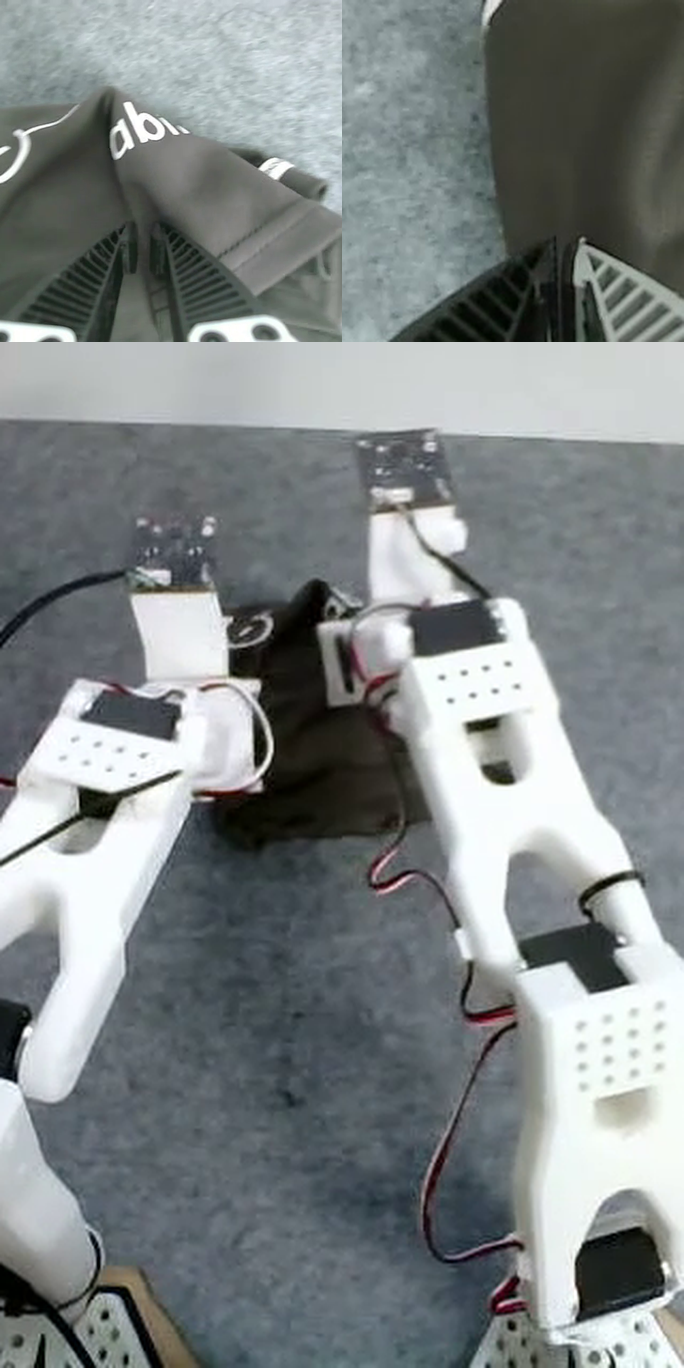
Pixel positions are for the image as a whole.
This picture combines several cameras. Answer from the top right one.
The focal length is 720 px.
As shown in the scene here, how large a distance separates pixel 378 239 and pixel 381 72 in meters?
0.038

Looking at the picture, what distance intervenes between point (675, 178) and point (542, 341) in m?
0.040

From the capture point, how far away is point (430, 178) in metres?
0.168

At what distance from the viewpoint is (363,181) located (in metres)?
0.169

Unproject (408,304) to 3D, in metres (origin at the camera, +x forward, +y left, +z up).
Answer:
(0.167, 0.023, -0.030)

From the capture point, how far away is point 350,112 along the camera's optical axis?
6.72 inches

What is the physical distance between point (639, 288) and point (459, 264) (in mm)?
65

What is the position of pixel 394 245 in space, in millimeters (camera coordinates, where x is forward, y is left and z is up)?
(167, 27, -17)

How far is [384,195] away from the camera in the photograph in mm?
168

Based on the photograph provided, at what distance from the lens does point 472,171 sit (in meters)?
0.167

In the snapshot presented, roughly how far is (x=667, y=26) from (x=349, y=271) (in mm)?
89

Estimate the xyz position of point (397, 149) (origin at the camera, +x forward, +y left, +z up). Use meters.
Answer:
(0.169, 0.026, 0.005)

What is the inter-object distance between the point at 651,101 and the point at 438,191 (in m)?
0.058

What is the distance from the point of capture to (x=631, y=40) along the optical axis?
0.425ft

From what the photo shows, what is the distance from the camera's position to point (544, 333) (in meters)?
0.123

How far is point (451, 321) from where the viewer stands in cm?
10.6

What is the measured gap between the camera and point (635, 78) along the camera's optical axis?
0.132m
